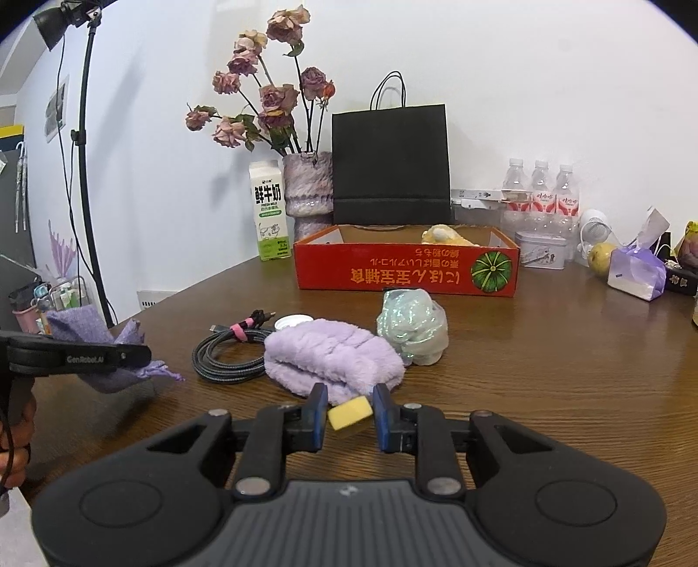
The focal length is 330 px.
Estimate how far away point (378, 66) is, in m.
0.633
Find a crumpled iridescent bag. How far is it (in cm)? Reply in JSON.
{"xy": [412, 327], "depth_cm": 25.7}
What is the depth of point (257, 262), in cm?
72.6
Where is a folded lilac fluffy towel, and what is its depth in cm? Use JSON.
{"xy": [331, 356], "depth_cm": 22.0}
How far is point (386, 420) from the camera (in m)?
0.100
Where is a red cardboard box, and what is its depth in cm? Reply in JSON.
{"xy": [405, 271], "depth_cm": 45.2}
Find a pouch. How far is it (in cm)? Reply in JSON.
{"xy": [91, 332], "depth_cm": 20.6}
